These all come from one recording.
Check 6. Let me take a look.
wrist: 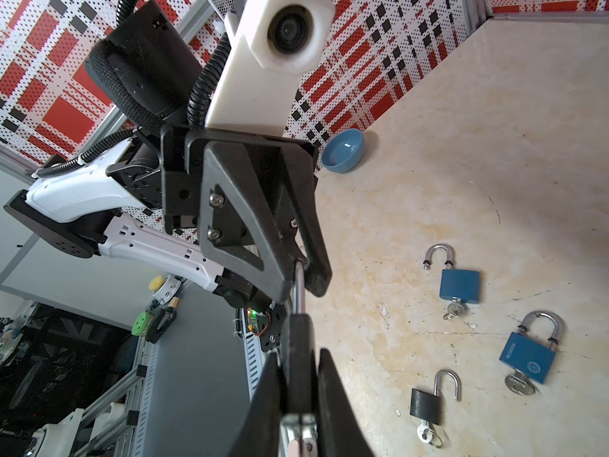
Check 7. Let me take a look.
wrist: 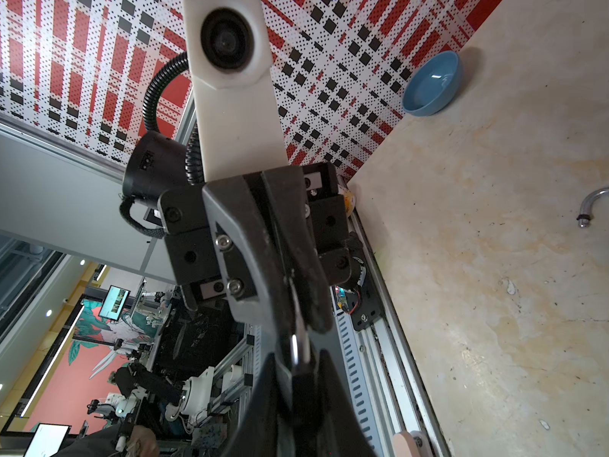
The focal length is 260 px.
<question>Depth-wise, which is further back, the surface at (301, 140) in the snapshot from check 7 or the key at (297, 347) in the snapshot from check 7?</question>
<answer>the surface at (301, 140) in the snapshot from check 7</answer>
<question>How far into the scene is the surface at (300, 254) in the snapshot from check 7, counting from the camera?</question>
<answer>3.0 inches</answer>
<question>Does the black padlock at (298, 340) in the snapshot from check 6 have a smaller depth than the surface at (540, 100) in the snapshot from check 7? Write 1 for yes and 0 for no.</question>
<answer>1</answer>
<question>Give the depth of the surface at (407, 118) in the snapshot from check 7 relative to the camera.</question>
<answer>23.1 inches</answer>
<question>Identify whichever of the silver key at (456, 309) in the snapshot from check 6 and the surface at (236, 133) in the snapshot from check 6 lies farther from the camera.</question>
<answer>the silver key at (456, 309) in the snapshot from check 6</answer>
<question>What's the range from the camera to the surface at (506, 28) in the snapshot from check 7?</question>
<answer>17.7 inches</answer>
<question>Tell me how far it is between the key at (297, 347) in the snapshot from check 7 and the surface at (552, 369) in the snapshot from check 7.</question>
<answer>13.2 inches</answer>
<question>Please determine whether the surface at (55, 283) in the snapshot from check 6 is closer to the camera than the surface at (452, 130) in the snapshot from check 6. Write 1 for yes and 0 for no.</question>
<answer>0</answer>
